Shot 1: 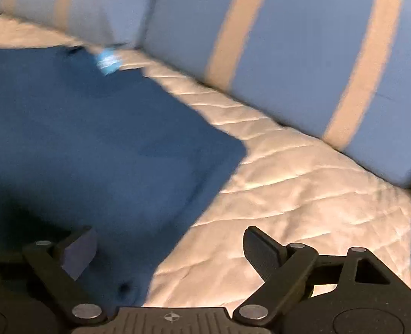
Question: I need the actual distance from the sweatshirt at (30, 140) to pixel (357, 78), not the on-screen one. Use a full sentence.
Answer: The estimated distance from pixel (357, 78) to the sweatshirt at (30, 140) is 44.9 centimeters.

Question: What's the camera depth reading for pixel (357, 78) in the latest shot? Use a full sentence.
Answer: The distance between the lens and pixel (357, 78) in the latest shot is 36.9 centimeters.

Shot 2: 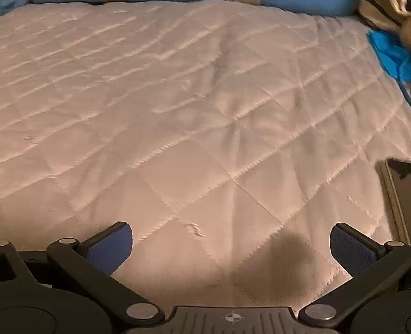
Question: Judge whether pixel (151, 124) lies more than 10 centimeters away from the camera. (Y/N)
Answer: Y.

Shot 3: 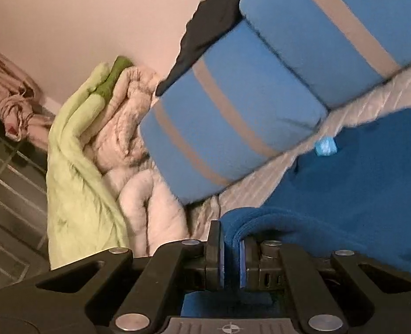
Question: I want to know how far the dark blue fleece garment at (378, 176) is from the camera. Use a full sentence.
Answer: Seen from the camera, the dark blue fleece garment at (378, 176) lies at a depth of 44.2 centimeters.

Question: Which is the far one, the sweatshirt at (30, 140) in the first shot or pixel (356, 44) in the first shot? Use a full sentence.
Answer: Comparing pixel (356, 44) in the first shot and the sweatshirt at (30, 140) in the first shot, the more distant object is pixel (356, 44) in the first shot.

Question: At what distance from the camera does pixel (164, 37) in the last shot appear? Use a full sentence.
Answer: The picture puts pixel (164, 37) in the last shot at a depth of 114.9 centimeters.

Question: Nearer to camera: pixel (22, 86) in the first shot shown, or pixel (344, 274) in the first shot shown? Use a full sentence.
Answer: Comparing pixel (22, 86) in the first shot shown with pixel (344, 274) in the first shot shown, the nearer to the camera is pixel (344, 274) in the first shot shown.

